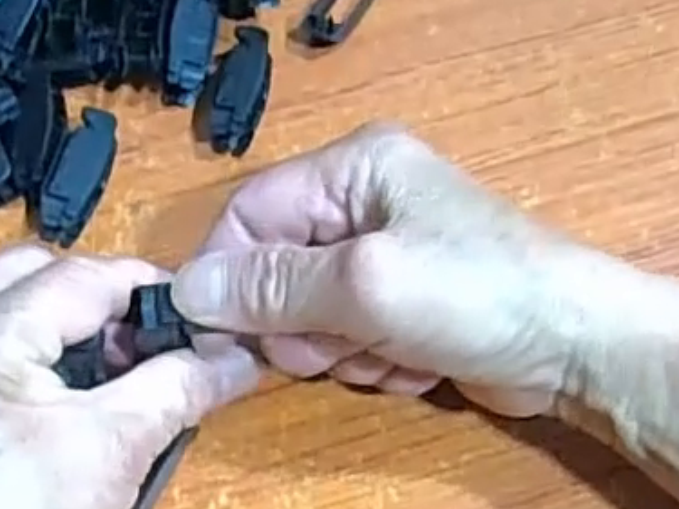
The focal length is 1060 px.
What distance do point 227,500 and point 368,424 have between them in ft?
0.163

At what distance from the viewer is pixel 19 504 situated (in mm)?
261

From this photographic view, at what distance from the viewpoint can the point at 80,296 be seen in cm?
28.7

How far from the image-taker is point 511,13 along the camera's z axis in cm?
41.4

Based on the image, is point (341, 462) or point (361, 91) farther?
point (361, 91)

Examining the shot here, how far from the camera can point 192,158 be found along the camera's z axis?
38.5 centimetres

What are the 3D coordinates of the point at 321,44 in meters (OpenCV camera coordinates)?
(-0.007, -0.081, 0.406)

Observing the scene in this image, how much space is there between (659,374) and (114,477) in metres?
0.143

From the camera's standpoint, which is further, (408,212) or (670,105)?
(670,105)

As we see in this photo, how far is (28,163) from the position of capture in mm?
366

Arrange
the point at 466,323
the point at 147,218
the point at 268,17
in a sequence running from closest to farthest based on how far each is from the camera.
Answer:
the point at 466,323 → the point at 147,218 → the point at 268,17

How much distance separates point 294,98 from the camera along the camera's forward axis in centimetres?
39.7

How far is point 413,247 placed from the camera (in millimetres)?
265

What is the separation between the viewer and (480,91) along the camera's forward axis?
398mm

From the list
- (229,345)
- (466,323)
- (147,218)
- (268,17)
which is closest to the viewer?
(466,323)

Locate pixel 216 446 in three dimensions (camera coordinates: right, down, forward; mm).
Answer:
(-38, 60, 331)

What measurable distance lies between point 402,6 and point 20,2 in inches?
5.73

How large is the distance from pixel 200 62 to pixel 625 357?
0.199 meters

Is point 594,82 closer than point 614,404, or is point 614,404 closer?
point 614,404

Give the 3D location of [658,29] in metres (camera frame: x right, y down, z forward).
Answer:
(0.122, -0.086, 0.409)

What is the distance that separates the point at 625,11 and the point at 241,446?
0.225 metres

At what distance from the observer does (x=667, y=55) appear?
403 mm
